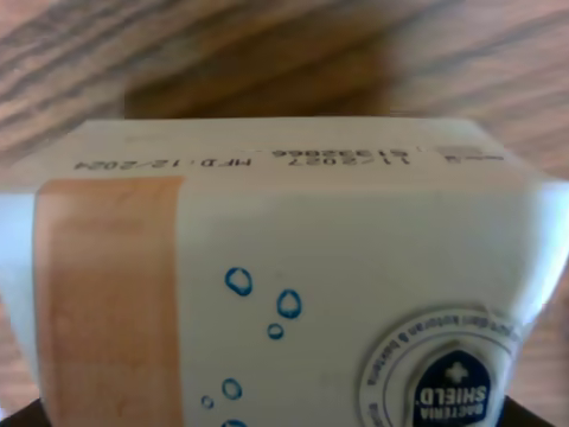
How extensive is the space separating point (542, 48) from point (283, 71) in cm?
5.7

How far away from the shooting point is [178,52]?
0.09m

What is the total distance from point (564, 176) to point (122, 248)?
4.09 inches

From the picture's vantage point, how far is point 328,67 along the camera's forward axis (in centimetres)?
8.8

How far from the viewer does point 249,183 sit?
5.3 cm

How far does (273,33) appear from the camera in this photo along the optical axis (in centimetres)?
8.5

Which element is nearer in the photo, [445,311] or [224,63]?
[445,311]

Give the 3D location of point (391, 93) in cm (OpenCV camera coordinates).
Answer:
(2.5, -2.8, 9.0)

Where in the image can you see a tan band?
[110,297]

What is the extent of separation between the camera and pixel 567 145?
9.4cm

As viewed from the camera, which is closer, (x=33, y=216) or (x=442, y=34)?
(x=33, y=216)

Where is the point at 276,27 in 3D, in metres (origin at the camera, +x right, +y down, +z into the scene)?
(-0.002, -0.041, 0.085)

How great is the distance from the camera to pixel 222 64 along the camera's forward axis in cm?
8.8

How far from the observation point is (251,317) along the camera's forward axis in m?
0.06

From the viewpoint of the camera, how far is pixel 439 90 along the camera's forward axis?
0.09 meters

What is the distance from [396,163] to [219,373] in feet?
0.14
